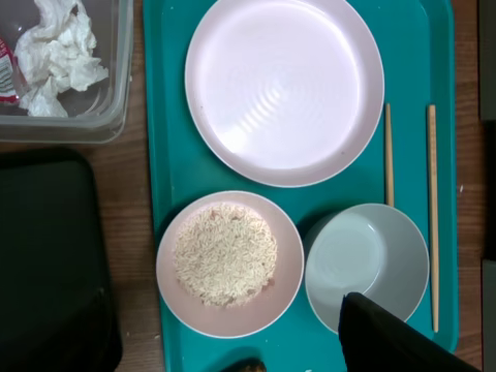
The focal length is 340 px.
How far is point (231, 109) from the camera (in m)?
0.304
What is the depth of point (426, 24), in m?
0.343
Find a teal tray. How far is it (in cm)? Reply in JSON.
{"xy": [409, 24], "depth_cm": 33.9}
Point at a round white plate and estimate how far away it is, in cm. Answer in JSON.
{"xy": [285, 70], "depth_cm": 31.4}
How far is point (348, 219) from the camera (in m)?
0.325
